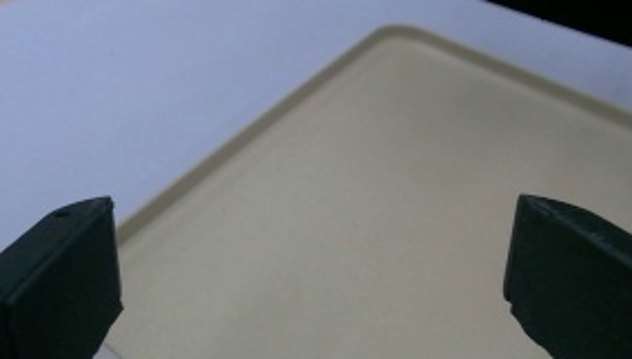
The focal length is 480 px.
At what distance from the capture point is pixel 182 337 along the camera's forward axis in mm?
213

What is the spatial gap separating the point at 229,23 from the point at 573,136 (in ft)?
0.945

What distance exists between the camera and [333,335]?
0.227 metres

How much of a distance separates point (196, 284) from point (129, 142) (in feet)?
0.391

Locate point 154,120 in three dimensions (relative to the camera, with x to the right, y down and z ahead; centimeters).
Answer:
(-11.1, -4.0, 32.1)

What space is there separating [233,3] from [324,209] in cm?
26.0

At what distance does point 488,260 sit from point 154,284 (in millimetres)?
180

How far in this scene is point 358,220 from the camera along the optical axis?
278 mm

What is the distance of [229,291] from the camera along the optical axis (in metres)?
0.233

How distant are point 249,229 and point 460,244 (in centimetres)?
11.9

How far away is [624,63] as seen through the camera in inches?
18.08

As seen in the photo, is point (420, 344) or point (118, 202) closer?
point (420, 344)

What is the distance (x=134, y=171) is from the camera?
0.285 meters

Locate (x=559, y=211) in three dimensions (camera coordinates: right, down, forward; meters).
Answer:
(0.043, 0.006, 0.089)

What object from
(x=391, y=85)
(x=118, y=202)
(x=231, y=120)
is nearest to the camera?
(x=118, y=202)

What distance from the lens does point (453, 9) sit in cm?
49.6

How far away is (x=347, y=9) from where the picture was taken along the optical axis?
0.465 metres

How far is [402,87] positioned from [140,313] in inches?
10.08

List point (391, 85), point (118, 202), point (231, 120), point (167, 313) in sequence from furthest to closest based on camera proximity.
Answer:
point (391, 85)
point (231, 120)
point (118, 202)
point (167, 313)

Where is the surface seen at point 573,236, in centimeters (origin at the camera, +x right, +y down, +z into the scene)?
(4.2, 0.9, 8.3)

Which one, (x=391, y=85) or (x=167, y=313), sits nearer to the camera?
(x=167, y=313)

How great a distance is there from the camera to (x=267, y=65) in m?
0.385

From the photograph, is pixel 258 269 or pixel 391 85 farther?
pixel 391 85
